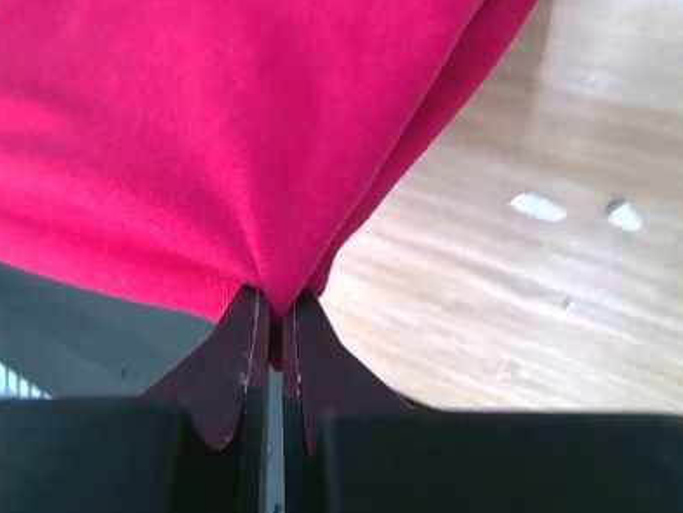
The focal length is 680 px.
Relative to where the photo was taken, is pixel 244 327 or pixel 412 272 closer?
pixel 244 327

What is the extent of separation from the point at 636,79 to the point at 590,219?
1.89 inches

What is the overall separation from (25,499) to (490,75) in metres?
0.228

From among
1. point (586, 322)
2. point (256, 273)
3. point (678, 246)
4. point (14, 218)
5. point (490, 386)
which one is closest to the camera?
point (256, 273)

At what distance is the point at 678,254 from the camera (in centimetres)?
22.6

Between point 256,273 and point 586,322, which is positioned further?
point 586,322

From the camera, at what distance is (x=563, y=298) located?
247mm

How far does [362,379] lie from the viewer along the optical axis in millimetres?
91

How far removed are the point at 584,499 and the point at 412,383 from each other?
258mm

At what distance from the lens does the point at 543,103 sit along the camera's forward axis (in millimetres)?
231

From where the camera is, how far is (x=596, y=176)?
0.230 m

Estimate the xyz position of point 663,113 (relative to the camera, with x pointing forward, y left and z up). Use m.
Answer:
(0.216, -0.099, 0.044)

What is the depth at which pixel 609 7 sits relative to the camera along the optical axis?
0.213m

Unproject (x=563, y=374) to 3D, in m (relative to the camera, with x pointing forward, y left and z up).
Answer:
(0.255, -0.080, -0.042)

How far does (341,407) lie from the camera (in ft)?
0.265

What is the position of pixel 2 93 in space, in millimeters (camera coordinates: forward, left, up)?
(224, 117, 56)

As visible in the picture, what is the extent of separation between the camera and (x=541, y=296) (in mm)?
250

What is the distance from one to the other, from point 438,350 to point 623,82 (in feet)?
0.395

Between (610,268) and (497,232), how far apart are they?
0.039 m

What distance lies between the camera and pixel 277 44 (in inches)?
8.73

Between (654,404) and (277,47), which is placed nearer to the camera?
(277,47)

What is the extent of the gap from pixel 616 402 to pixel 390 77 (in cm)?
14.2

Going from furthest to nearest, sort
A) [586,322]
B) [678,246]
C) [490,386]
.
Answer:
[490,386]
[586,322]
[678,246]
